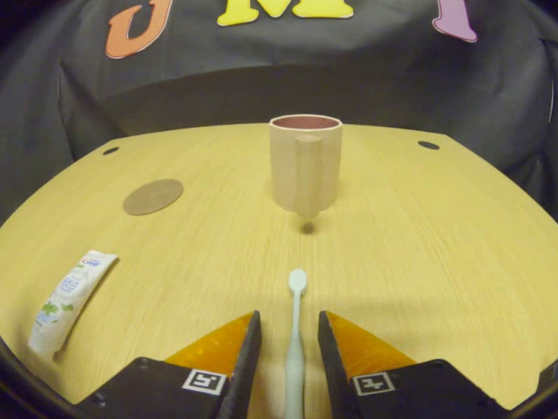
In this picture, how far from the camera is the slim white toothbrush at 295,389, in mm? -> 103 mm
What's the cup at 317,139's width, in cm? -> 7.1 cm
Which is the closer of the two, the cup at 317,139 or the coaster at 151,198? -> the cup
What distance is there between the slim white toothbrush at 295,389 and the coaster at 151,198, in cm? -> 31.4 cm
